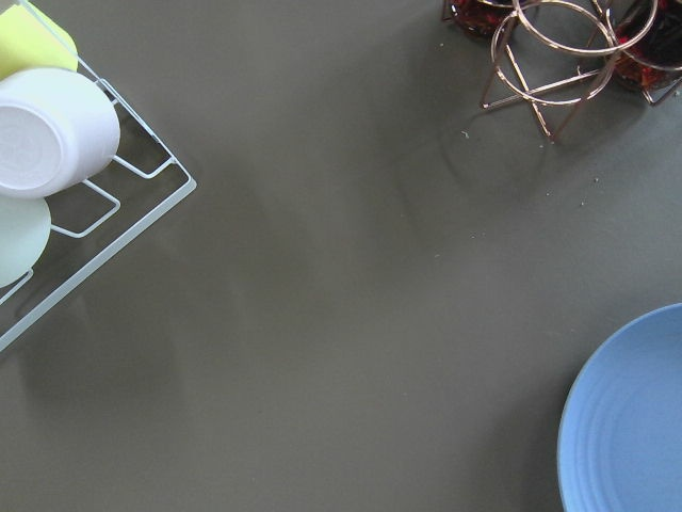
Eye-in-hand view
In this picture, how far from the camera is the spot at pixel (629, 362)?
34.9 cm
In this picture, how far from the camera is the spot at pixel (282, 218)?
40.0 cm
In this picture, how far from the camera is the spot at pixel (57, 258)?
40.3 cm
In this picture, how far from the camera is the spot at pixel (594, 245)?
38.0 cm
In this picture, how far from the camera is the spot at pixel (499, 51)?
34.8 cm
